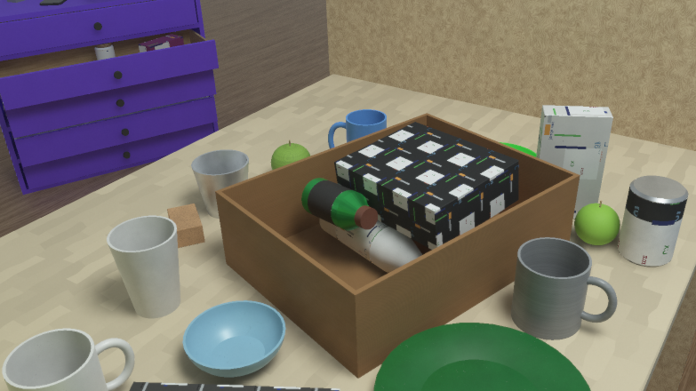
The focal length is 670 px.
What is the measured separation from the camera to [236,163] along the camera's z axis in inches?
43.14

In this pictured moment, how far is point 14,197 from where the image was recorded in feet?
8.063

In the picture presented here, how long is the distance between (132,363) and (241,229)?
22.2cm

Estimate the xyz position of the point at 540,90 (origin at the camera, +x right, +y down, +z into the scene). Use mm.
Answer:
(393, -216, 1354)

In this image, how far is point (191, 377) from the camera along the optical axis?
76.9 centimetres

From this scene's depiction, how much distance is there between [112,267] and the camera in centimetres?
96.7

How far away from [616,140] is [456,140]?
1.591 ft

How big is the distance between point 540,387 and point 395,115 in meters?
0.794

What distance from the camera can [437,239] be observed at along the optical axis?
828mm

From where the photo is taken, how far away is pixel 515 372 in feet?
2.460

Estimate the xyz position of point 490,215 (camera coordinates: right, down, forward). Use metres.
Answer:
(0.190, 0.027, 0.884)

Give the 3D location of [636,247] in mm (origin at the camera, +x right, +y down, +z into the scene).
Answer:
(399, 72, 912)

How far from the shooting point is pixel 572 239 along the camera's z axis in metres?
0.986

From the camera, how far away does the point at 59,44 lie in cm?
231.2

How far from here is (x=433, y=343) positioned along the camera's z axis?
784 millimetres

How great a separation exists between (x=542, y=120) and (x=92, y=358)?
0.682 metres

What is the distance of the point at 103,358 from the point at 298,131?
67.2 cm

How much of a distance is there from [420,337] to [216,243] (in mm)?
373
